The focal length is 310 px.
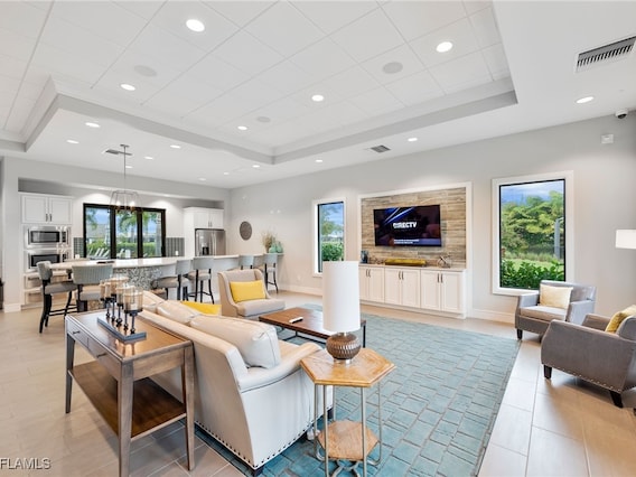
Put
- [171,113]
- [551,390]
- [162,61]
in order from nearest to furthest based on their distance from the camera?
[551,390] < [162,61] < [171,113]

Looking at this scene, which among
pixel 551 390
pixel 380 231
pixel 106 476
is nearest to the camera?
pixel 106 476

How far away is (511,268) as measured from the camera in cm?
499

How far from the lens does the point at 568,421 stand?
230cm

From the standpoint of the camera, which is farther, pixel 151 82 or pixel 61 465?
pixel 151 82

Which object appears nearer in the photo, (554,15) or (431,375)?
(554,15)

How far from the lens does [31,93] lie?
4.32 meters

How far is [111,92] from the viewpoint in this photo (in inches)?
164

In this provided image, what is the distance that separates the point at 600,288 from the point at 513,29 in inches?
148

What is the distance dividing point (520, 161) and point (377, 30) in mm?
3353

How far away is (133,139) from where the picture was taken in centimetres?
518

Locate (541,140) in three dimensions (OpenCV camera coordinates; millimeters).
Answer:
(3427, -1498, 4618)

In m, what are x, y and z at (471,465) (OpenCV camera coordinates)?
(0.96, 1.41, 1.90)

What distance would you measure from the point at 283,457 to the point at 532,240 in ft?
15.6

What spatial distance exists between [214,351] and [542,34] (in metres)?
3.40

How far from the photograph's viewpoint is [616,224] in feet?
13.3

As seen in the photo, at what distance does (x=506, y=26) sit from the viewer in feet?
7.93

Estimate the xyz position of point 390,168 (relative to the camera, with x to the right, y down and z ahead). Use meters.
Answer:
(1.51, -1.44, 6.37)

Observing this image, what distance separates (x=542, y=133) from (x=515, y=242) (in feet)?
5.60

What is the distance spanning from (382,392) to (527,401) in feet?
4.05

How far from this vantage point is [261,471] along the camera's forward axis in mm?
1897

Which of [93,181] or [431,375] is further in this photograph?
[93,181]

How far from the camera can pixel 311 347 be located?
2272 mm
